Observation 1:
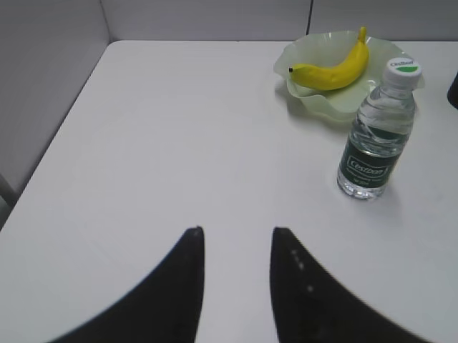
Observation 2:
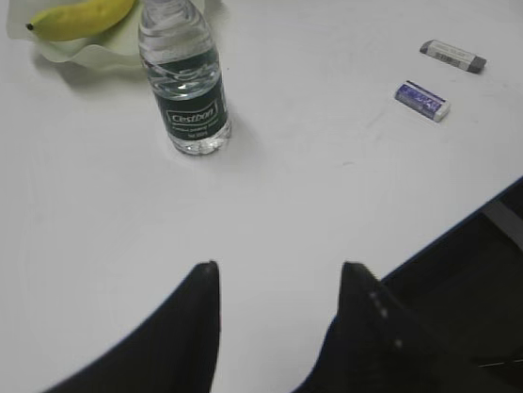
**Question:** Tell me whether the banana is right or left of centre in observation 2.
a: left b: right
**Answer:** a

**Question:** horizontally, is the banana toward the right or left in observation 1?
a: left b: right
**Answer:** b

